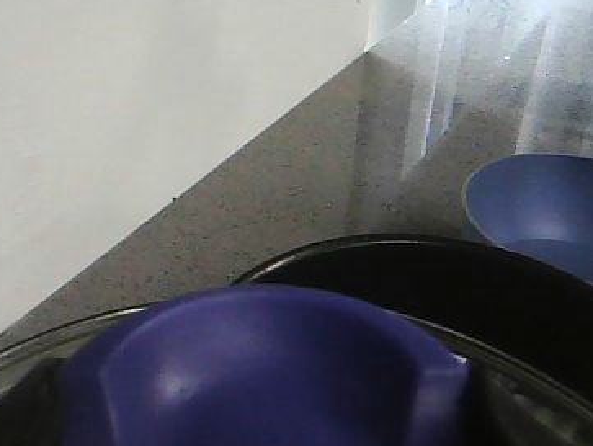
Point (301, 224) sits 57 centimeters from the camera.
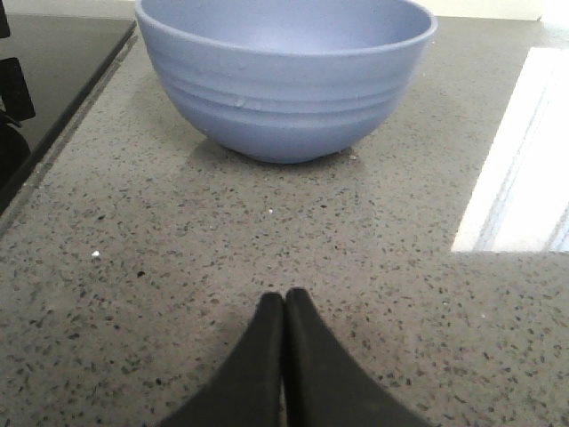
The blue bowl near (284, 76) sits 17 centimeters from the camera.
